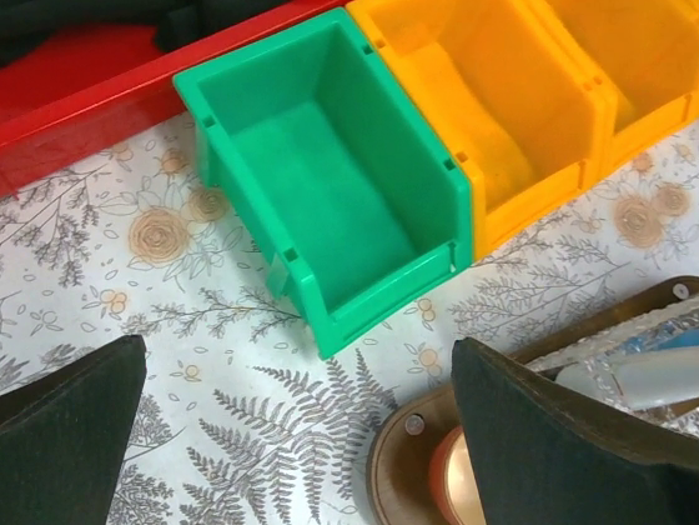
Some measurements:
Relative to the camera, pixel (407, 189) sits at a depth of 0.36 m.
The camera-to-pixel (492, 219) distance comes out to 0.36 m.
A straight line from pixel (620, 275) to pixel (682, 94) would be 0.15 m long.
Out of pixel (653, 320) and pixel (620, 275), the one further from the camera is pixel (620, 275).
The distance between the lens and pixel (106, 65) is 0.37 m.
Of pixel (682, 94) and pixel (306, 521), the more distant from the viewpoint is pixel (682, 94).
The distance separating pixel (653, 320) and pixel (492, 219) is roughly 0.11 m.
